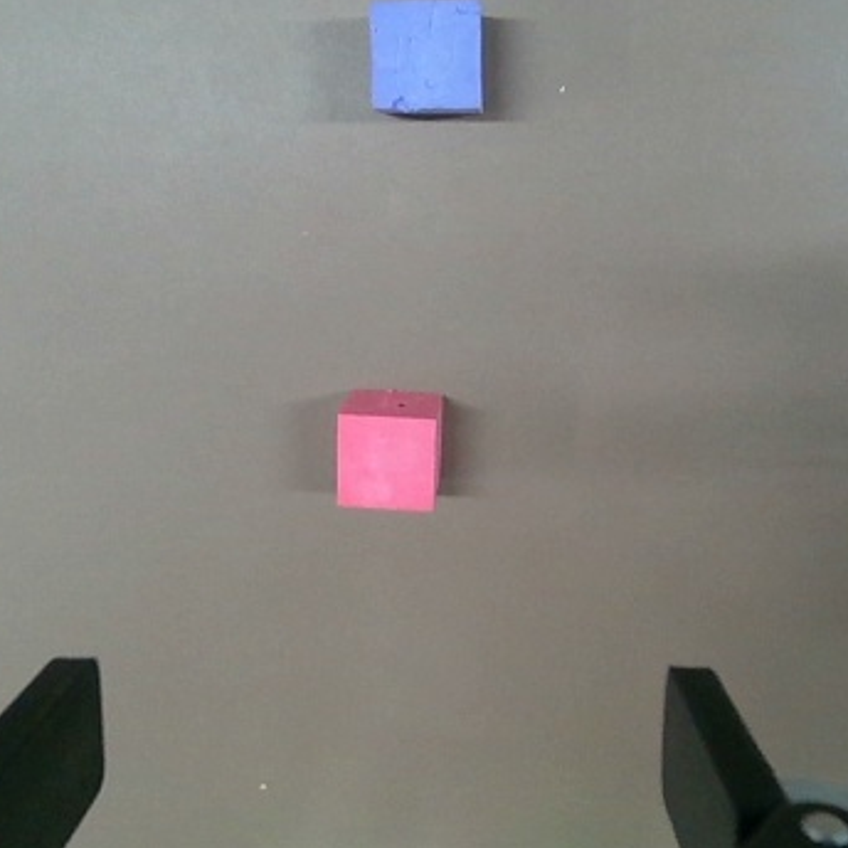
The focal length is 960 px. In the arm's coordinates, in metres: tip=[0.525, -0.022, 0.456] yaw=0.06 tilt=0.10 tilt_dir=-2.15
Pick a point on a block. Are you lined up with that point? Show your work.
Block: pixel (427, 40)
Where the gripper would land: (469, 338)
Gap right in the picture: about -0.018 m
Gap up in the picture: about 0.175 m
Picture right, in the arm's axes = (cos(yaw), sin(yaw)) = (cos(0.06), sin(0.06)) = (0.998, 0.060)
Picture up, in the arm's axes = (-sin(yaw), cos(yaw)) = (-0.060, 0.998)
Move = gap right * picture right + gap up * picture up = -0.018 * (0.998, 0.060) + 0.175 * (-0.060, 0.998) = (-0.028, 0.174) m
New position = tip + move = (0.525, -0.022) + (-0.028, 0.174) = (0.497, 0.152) m
Distance to move = sqrt((-0.028)^2 + 0.174^2) = 0.176 m
Lined up (within 0.02 m)? 0.176 >= 0.02, so no
